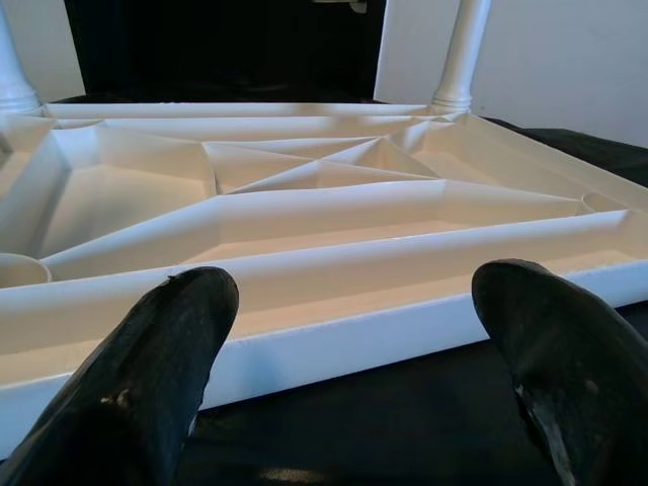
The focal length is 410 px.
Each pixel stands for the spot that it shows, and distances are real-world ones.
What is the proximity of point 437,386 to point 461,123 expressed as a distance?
12.59 inches

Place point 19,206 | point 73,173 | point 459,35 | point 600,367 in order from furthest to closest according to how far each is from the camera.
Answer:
1. point 459,35
2. point 73,173
3. point 19,206
4. point 600,367

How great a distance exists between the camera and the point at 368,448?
0.461 feet

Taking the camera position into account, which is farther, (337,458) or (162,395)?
(337,458)

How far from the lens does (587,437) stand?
0.064m

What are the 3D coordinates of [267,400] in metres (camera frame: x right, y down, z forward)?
(-0.021, 0.062, 0.154)

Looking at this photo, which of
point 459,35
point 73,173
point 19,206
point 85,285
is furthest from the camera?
point 459,35

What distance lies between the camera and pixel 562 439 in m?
0.069

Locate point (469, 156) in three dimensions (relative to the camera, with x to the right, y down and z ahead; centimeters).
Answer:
(13.4, -7.4, 37.5)

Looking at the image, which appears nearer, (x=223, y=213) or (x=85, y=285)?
(x=85, y=285)

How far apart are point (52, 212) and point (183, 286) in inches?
7.75

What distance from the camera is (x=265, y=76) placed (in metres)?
0.822

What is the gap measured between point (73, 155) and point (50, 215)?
79mm

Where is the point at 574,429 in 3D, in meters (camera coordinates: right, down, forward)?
(0.041, 0.032, 0.067)

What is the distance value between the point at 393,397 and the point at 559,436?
95 mm

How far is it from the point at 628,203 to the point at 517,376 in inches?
9.19

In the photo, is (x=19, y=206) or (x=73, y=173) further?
(x=73, y=173)

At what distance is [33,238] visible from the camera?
20.2 centimetres

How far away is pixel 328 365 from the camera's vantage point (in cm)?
15.1

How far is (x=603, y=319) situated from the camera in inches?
2.60

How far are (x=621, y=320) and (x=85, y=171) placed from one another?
0.316 meters

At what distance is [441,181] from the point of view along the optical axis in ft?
0.804

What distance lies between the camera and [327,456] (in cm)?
13.7
